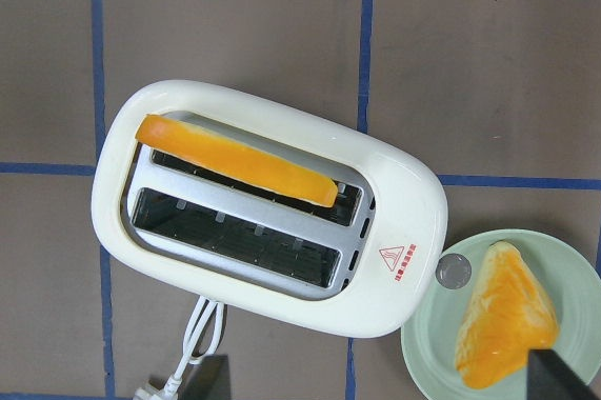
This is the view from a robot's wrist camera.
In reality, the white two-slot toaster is 13.0 cm wide.
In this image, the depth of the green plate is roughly 46.9 cm.
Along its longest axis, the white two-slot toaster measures 21.9 cm.
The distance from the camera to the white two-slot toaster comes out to 30.9 cm.
